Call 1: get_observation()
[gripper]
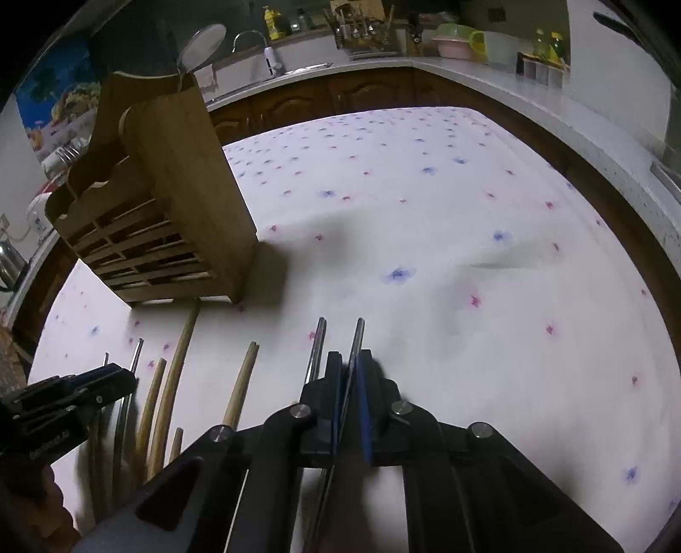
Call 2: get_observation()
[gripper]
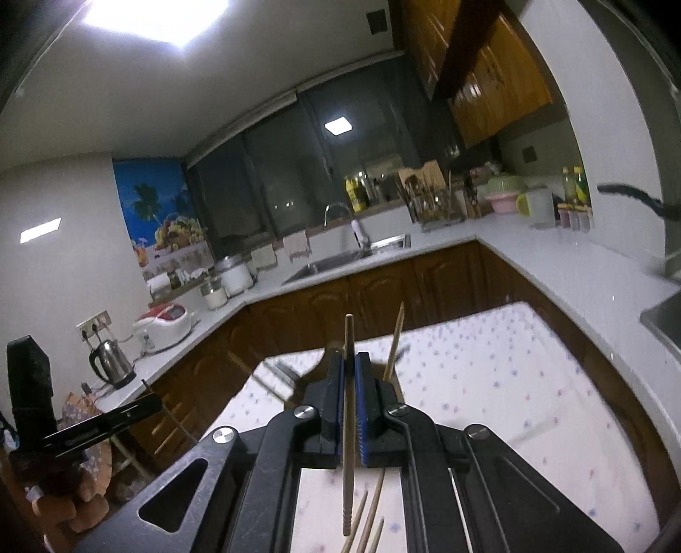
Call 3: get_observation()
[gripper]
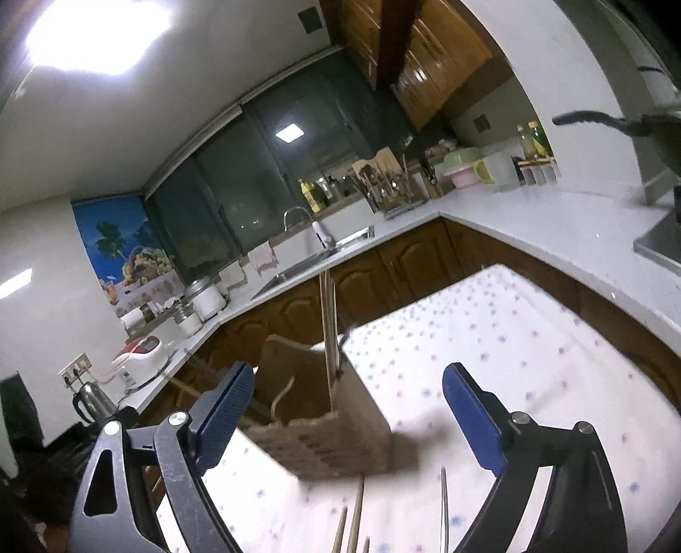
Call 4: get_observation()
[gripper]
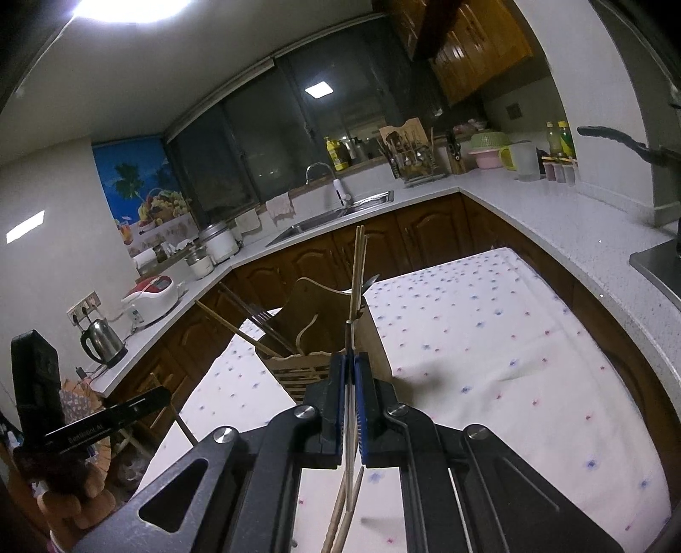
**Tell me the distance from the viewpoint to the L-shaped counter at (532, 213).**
The L-shaped counter at (532, 213) sits about 54.9 centimetres away.

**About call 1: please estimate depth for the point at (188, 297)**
I'd say 17.8 centimetres.

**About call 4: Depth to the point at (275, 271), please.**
Estimated at 154.0 centimetres.

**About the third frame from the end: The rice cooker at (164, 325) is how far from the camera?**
It's roughly 108.3 centimetres from the lens.

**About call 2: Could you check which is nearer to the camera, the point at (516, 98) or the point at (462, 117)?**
The nearer one is the point at (516, 98).

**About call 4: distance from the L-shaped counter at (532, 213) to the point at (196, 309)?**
Around 151.2 centimetres.

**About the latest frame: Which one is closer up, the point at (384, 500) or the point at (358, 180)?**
Closer: the point at (384, 500)

